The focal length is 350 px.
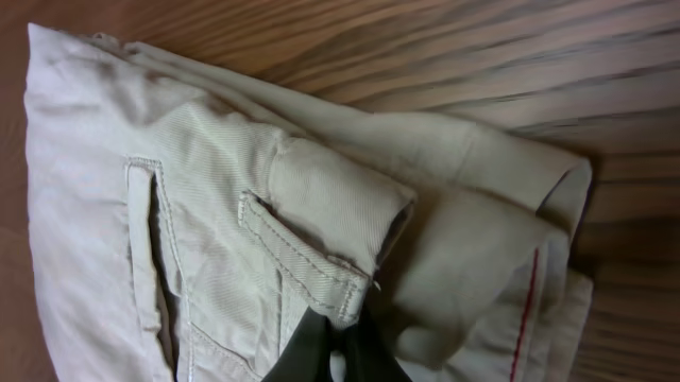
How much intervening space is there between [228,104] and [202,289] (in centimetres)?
7.8

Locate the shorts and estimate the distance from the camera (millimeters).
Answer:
(213, 191), 132 millimeters

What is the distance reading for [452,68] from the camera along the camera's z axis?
0.386ft

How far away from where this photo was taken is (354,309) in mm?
80

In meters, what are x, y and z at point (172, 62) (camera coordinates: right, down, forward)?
(-0.086, -0.067, 0.179)

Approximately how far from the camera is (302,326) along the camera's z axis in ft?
0.241

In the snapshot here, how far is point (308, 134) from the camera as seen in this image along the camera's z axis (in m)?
0.134

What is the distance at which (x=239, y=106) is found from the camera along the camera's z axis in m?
0.148

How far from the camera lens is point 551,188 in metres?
0.097

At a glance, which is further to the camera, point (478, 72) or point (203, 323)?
point (203, 323)

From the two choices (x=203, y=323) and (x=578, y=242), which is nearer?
(x=578, y=242)

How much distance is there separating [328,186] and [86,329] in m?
0.182

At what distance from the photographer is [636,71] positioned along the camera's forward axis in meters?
0.092

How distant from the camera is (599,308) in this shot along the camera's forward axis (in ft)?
0.335

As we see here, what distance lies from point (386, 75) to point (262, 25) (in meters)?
0.070

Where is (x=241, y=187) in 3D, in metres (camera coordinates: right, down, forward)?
(-0.034, -0.001, 0.125)

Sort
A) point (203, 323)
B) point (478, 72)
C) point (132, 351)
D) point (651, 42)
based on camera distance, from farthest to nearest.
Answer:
1. point (132, 351)
2. point (203, 323)
3. point (478, 72)
4. point (651, 42)

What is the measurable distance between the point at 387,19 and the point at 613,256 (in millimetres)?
107
